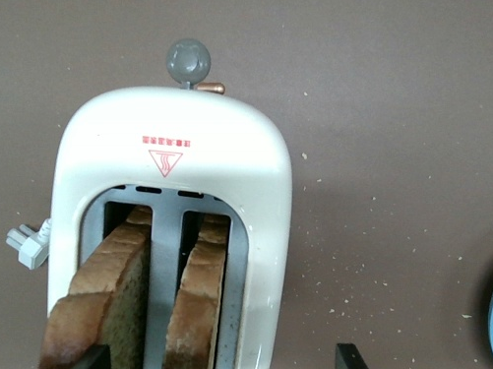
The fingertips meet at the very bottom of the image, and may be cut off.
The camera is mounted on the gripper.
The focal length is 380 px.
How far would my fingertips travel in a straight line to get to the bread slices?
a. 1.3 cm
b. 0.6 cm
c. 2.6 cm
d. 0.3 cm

c.

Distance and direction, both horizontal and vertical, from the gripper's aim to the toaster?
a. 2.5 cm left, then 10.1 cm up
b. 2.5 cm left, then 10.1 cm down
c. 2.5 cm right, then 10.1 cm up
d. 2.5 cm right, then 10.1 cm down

a.

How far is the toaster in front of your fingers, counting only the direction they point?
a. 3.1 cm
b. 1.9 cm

a.

